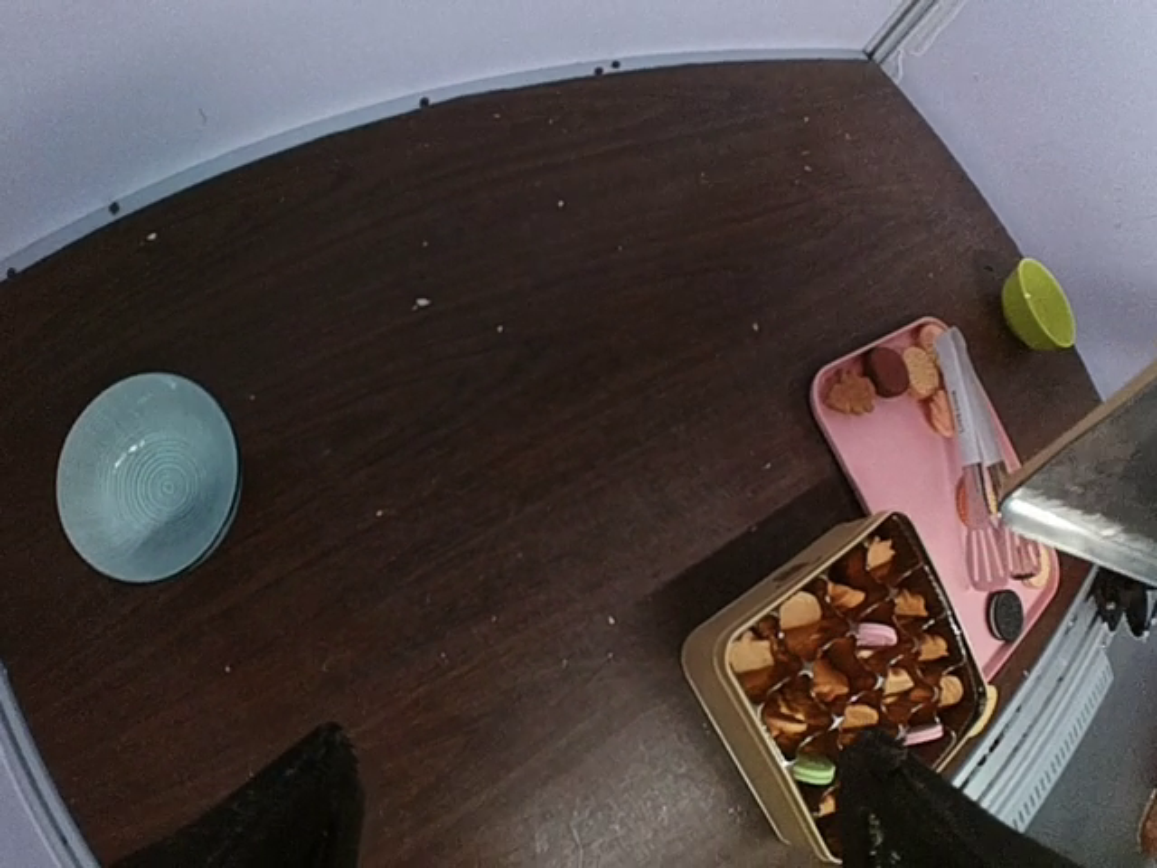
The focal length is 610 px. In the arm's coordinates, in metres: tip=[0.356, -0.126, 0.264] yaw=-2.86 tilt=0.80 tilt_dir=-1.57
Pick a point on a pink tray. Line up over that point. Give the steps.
Pink tray: at (881, 447)
Going straight down, the gripper lands at: (478, 687)
Offset right in the picture ≈ 0.311 m
Offset up in the picture ≈ 0.178 m
Picture right, in the arm's axes = (cos(yaw), sin(yaw)) = (cos(-2.86), sin(-2.86)) = (-0.961, -0.278)
Picture up, in the arm's axes = (-sin(yaw), cos(yaw)) = (0.278, -0.961)
Move = offset right × picture right + offset up × picture up = 0.311 × (-0.961, -0.278) + 0.178 × (0.278, -0.961) = (-0.249, -0.258) m
Target = tip + move = (0.356, -0.126) + (-0.249, -0.258) = (0.107, -0.384) m
Length of the move = √((-0.249)² + (-0.258)²) = 0.359 m
Lined up already (within 0.02 m)? 0.359 ≥ 0.02, so no
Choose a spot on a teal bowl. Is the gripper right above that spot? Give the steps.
Teal bowl: at (150, 462)
Going straight down, the gripper lands at: (478, 687)
Offset right in the picture ≈ -0.200 m
Offset up in the picture ≈ 0.106 m
Picture right, in the arm's axes = (cos(yaw), sin(yaw)) = (cos(-2.86), sin(-2.86)) = (-0.961, -0.278)
Picture up, in the arm's axes = (-sin(yaw), cos(yaw)) = (0.278, -0.961)
Move = offset right × picture right + offset up × picture up = -0.200 × (-0.961, -0.278) + 0.106 × (0.278, -0.961) = (0.222, -0.046) m
Target = tip + move = (0.356, -0.126) + (0.222, -0.046) = (0.578, -0.172) m
Length of the move = √(0.222² + (-0.046)²) = 0.227 m
Lined up (within 0.02 m)? 0.227 ≥ 0.02, so no
